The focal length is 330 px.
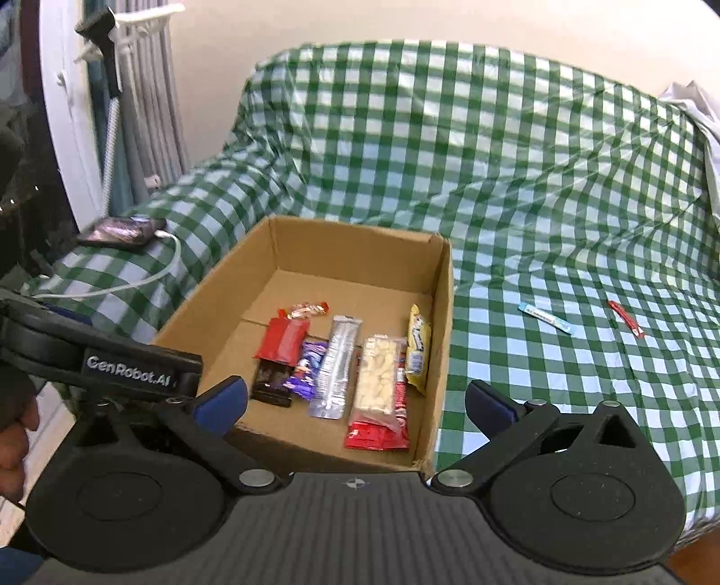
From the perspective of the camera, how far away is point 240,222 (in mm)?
582

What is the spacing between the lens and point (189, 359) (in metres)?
0.142

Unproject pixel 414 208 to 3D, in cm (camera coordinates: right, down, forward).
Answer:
(11.3, -18.1, 63.9)

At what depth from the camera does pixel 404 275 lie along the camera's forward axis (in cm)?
49.7

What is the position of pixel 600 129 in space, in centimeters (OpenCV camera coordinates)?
(53.6, -37.7, 52.4)

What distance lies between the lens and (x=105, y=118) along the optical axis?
63.3cm

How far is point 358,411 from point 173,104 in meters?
1.088

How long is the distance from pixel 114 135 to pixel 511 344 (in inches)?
37.71

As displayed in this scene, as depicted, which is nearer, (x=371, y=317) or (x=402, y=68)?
(x=371, y=317)

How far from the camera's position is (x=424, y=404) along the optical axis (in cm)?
35.4

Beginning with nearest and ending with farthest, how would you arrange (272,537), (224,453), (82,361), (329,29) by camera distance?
(272,537) < (224,453) < (82,361) < (329,29)

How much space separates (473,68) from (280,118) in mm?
443

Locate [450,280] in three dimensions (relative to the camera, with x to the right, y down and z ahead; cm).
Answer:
(10.7, -2.3, 37.3)

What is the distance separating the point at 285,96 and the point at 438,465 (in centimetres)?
75.5

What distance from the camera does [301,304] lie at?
0.475 meters

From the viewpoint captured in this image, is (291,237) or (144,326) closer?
(144,326)

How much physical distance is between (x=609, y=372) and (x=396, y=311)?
13.72 inches

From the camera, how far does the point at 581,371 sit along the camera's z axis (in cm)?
40.3

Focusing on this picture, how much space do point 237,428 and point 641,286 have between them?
0.796 meters

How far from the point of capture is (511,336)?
0.467m

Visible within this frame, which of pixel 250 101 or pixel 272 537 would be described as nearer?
pixel 272 537

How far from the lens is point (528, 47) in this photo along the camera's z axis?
55.1cm

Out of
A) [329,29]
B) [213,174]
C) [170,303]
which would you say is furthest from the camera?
[329,29]
